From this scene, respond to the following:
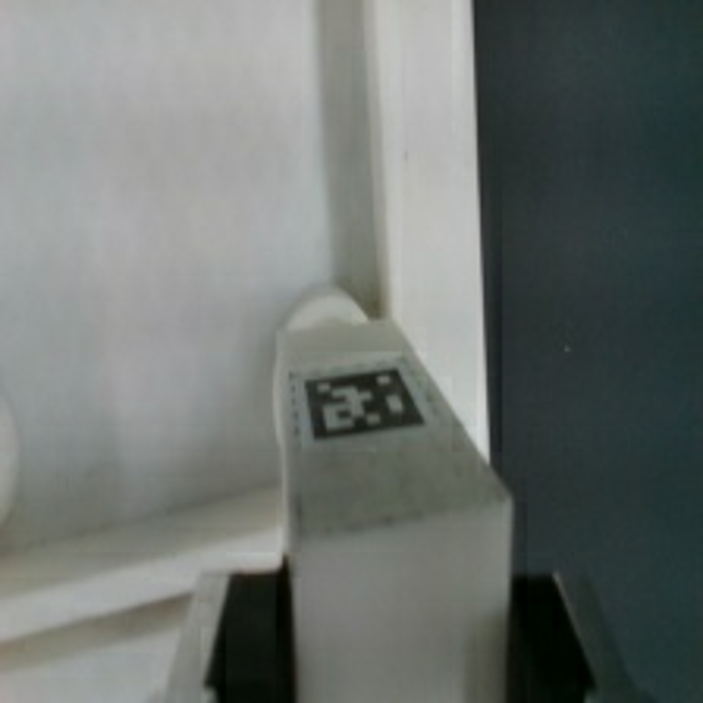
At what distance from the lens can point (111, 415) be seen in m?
0.157

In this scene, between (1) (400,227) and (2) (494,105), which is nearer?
(1) (400,227)

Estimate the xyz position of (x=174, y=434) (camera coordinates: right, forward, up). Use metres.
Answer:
(-0.059, 0.160, -0.016)

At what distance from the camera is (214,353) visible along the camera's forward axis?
16.0cm

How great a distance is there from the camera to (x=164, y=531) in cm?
15.1

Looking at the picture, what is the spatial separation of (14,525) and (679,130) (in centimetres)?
23.8

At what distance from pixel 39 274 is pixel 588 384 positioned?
186mm

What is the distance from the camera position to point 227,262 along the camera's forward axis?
0.520 feet

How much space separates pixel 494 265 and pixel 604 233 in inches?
1.64

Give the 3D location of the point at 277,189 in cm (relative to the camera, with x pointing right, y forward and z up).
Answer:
(-2.5, 15.9, 2.8)

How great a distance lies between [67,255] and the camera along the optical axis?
0.153 meters

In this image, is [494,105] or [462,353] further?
[494,105]

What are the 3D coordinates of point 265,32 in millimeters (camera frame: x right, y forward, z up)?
(-29, 156, 55)

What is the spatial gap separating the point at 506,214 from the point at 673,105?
0.065 metres

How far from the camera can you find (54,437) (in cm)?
15.5

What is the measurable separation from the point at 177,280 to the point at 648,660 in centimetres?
19.1

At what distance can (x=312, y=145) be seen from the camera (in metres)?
0.160

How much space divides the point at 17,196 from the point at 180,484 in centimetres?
6.9

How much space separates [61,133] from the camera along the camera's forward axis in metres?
0.150

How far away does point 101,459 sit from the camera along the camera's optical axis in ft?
0.517

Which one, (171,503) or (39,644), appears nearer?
(39,644)
